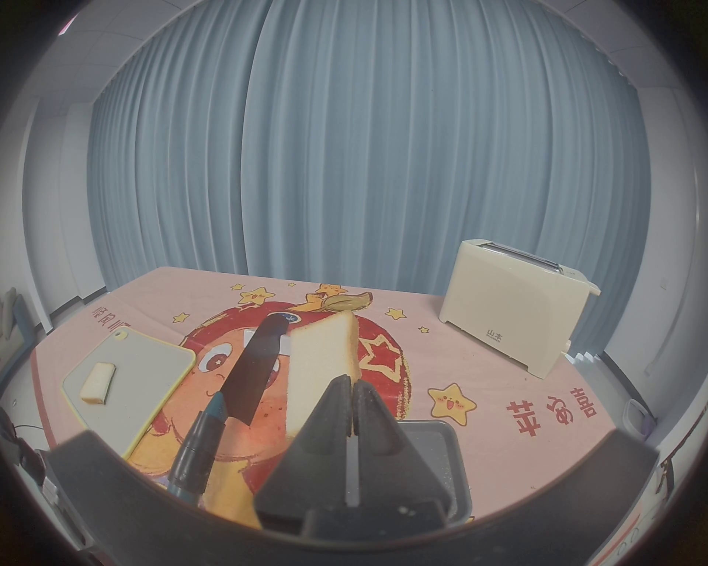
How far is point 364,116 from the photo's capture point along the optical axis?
2.172 feet

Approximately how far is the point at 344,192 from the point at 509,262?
0.752 metres

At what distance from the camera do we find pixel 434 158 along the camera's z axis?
715 millimetres

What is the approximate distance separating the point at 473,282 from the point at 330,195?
29.19 inches

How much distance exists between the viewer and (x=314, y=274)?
1.011 m

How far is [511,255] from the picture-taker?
0.241 meters

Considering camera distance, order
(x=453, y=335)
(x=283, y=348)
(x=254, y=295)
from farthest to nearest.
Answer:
(x=254, y=295), (x=453, y=335), (x=283, y=348)

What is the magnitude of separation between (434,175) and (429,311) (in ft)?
2.227

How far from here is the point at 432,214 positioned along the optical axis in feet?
2.681

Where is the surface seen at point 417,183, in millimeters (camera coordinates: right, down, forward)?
(277, -439, 761)

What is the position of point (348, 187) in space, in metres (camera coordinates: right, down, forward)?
(-0.026, -0.433, 0.809)

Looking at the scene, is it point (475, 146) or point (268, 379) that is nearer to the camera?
point (268, 379)

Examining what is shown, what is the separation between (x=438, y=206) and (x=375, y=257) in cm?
37.9

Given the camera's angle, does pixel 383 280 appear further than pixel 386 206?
Yes

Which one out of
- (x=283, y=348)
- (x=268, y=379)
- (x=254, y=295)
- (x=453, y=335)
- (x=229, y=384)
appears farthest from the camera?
(x=254, y=295)

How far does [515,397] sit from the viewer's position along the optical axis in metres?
0.187

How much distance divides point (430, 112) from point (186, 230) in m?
1.579

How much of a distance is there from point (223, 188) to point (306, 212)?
498 mm

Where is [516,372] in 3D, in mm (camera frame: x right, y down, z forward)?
(250, 137, 225)

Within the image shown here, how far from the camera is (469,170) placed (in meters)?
0.702

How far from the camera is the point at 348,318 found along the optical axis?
12.4 centimetres

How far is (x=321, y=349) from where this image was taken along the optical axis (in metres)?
0.113

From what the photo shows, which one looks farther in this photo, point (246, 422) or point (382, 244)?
point (382, 244)
